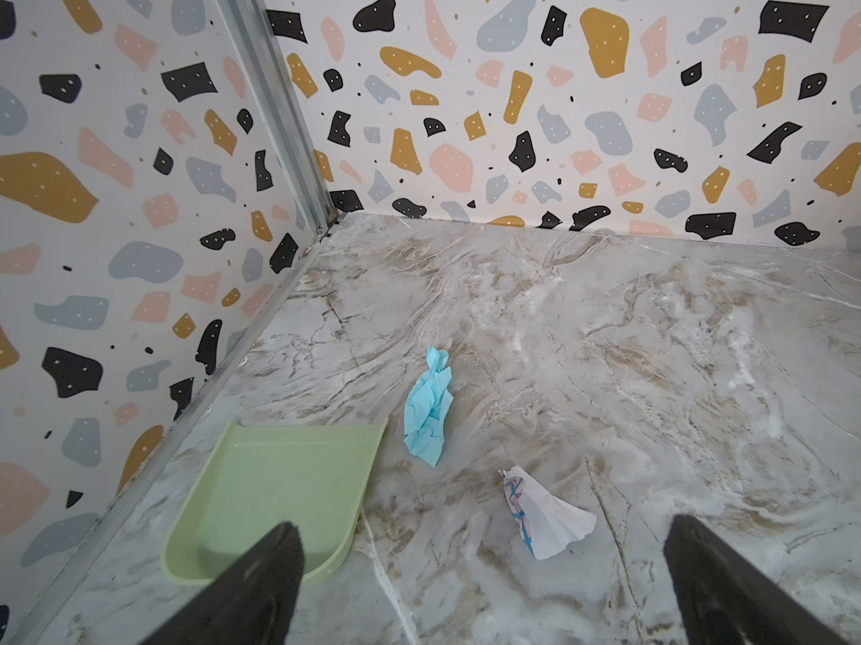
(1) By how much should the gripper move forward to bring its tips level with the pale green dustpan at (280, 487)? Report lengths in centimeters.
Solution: 14.2 centimeters.
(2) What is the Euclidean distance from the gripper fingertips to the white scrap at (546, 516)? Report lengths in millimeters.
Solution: 175 millimeters.
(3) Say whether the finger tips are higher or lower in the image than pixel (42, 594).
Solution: Higher.
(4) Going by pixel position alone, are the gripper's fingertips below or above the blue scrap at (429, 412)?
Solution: Below.
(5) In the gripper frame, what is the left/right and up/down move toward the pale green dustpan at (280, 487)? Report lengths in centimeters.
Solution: 14.9 centimeters to the left / 13.5 centimeters down.
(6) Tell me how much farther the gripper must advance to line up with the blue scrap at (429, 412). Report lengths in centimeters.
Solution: 18.3 centimeters.
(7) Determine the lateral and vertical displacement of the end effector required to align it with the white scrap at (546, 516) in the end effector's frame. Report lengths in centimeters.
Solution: 4.5 centimeters to the right / 12.8 centimeters down.
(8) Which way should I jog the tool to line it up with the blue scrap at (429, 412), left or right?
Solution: Left.
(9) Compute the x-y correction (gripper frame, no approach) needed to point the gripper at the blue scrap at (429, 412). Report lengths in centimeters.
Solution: 4.0 centimeters to the left / 10.3 centimeters down.
